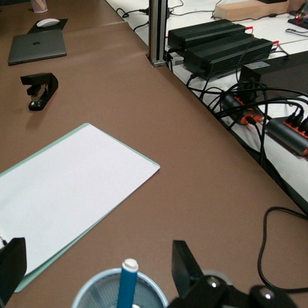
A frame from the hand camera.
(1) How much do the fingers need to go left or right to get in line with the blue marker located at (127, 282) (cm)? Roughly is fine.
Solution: right 2 centimetres
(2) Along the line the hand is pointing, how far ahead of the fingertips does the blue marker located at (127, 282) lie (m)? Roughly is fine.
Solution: around 0.05 metres
